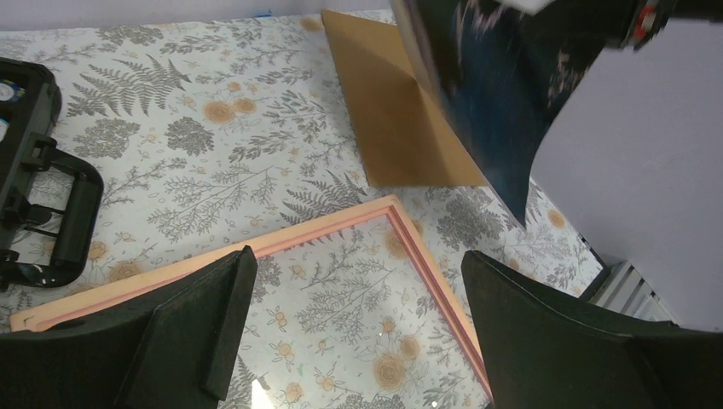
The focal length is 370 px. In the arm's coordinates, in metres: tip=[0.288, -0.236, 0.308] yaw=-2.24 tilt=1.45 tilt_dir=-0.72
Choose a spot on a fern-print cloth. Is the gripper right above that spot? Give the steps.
Fern-print cloth: pixel (204, 115)
Going straight down, the gripper lands at: (250, 366)
Error right in the image ≈ -0.115 m
Error up in the image ≈ 0.312 m
Image right, in the arm's axes = (cos(yaw), sin(yaw)) = (cos(-2.24), sin(-2.24)) = (-0.620, -0.784)
Image up, in the arm's axes = (-sin(yaw), cos(yaw)) = (0.784, -0.620)
Move = error right * image right + error up * image up = -0.115 * (-0.620, -0.784) + 0.312 * (0.784, -0.620) = (0.316, -0.103) m
Target = tip + move = (0.288, -0.236) + (0.316, -0.103) = (0.604, -0.339) m
Length of the move = sqrt(0.316^2 + (-0.103)^2) = 0.332 m
Lined up (within 0.02 m)? 0.332 >= 0.02, so no
